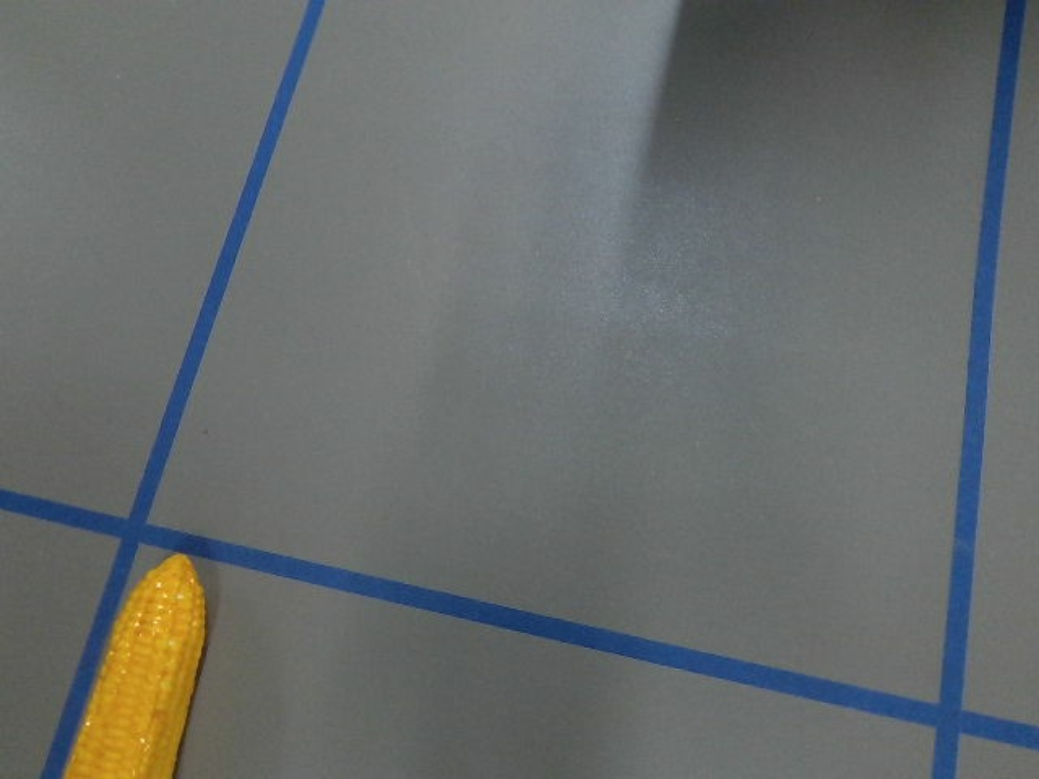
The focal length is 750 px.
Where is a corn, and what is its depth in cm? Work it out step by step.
Position in the image: (135, 718)
Endpoints: (106, 660), (192, 689)
Size in the image = √((192 - 106)² + (689 - 660)²) = 91 px
True size ≈ 4.0 cm
Distance = focal length · true size / size in the image = 750 · 4.0 / 91 = 33.0 cm
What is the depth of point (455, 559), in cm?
37.0
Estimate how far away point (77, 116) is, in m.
0.45
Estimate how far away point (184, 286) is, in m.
0.41
